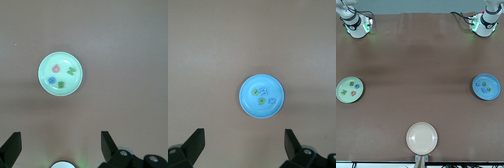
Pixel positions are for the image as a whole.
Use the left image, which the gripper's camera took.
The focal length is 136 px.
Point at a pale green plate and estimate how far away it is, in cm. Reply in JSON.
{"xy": [60, 74], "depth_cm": 63.1}
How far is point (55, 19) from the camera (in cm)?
59.4
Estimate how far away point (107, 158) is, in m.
0.124
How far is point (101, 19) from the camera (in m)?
0.587
